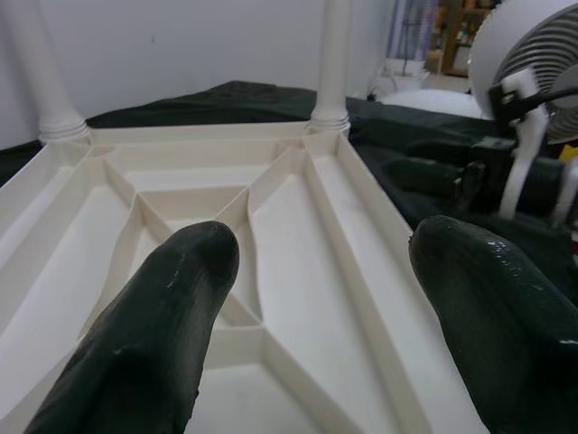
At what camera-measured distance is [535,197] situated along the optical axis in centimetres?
27.7

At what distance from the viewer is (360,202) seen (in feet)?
1.038

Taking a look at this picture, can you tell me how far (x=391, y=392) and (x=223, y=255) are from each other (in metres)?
0.133

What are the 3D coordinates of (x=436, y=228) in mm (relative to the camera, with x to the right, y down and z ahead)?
(36, 3, 91)

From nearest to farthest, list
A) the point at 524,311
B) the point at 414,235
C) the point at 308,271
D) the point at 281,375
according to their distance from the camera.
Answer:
the point at 524,311 < the point at 414,235 < the point at 281,375 < the point at 308,271

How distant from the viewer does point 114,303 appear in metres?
0.064

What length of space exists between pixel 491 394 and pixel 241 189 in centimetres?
26.1

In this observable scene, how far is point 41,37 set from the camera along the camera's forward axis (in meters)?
0.363

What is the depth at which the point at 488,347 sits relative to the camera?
6.6cm

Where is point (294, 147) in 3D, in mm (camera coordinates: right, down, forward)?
(1, -74, 393)

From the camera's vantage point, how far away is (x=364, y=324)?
216 millimetres

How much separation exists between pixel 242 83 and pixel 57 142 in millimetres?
404

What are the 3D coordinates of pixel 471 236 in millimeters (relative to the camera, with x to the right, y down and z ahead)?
(40, 5, 80)

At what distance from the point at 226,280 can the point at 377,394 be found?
126 mm

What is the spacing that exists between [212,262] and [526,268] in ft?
0.210

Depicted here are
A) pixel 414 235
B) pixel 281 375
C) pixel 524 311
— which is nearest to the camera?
pixel 524 311

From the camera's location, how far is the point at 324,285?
245 millimetres

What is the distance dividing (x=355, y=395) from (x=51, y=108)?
41.0 cm

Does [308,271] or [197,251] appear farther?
[308,271]

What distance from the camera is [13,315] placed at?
0.744ft

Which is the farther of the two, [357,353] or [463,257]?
[357,353]

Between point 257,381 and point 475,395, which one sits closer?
point 475,395

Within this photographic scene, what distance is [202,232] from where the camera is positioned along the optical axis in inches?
3.51
